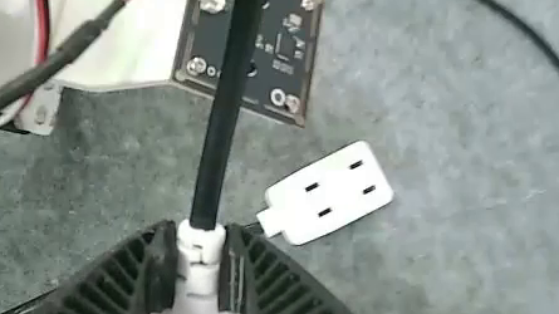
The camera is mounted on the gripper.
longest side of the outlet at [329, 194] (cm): 6
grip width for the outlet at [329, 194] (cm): 3
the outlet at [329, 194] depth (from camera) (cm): 25
